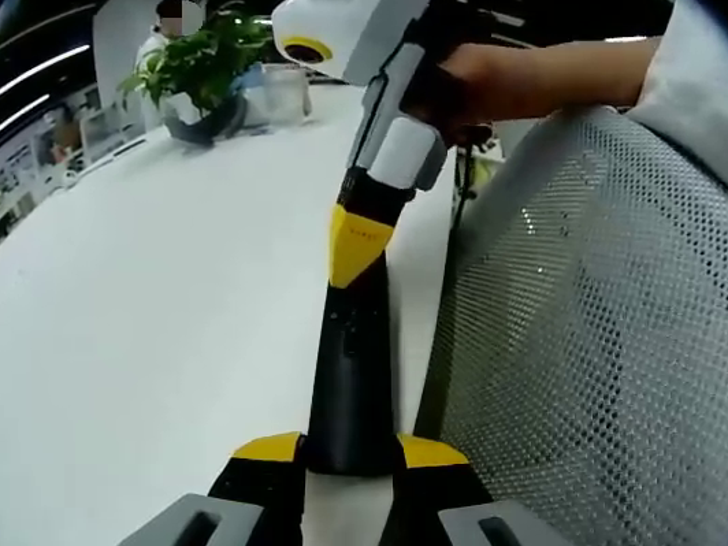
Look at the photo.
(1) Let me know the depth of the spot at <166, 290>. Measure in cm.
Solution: 18.4
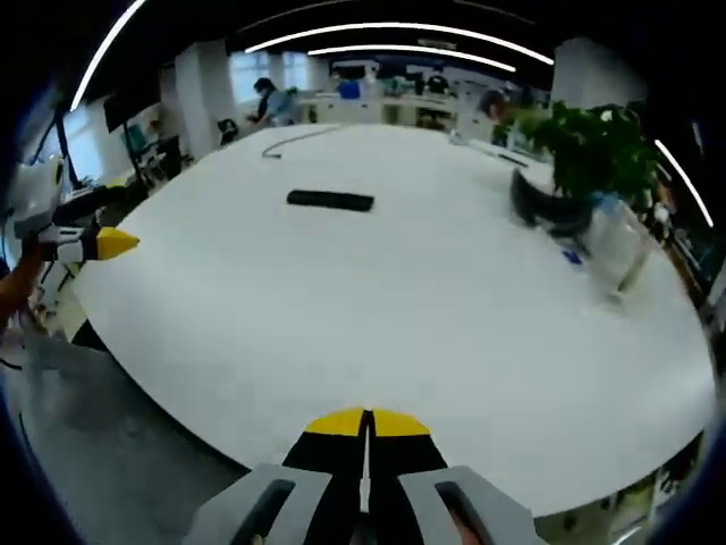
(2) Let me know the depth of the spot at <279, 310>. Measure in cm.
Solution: 23.8
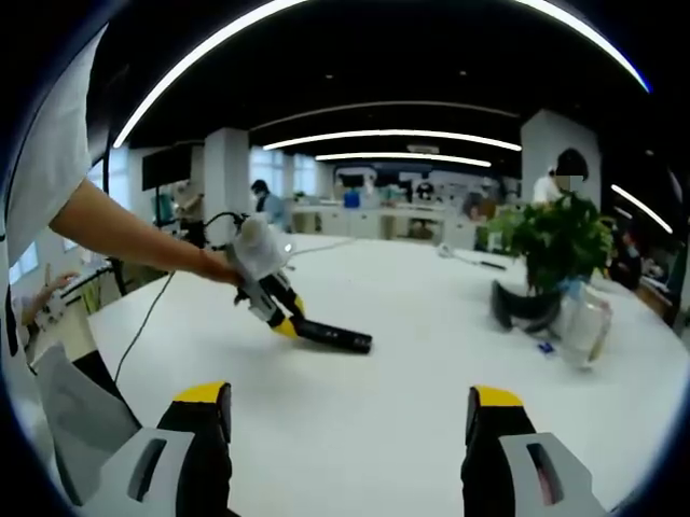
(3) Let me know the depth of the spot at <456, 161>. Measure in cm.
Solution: 388.3
